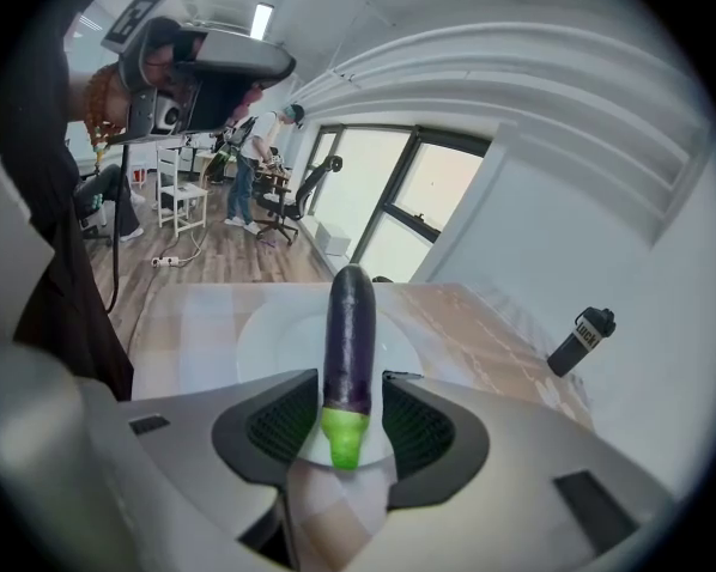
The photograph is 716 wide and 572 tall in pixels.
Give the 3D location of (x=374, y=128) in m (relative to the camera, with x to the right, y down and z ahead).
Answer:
(0.234, -2.053, 1.901)

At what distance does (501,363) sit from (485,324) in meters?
0.108

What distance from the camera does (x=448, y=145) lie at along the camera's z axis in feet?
4.067

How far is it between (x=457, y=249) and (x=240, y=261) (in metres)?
1.831

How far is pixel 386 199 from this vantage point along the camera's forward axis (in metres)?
1.813

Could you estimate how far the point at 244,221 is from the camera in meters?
1.980

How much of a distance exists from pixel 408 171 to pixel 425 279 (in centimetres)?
119.3

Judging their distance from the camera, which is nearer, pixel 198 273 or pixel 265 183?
pixel 198 273

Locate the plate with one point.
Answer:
(267, 338)

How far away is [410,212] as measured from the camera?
5.491 feet

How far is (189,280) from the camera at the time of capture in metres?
1.103

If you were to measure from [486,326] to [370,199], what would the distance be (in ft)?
6.842

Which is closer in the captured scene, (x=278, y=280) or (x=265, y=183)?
(x=278, y=280)

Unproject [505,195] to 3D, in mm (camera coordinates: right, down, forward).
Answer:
(859, -511, 814)

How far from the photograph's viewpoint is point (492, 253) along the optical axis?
91.1cm

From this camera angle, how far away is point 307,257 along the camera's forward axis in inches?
81.95

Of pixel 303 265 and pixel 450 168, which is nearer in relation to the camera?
pixel 450 168

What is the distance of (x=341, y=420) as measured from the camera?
0.296ft
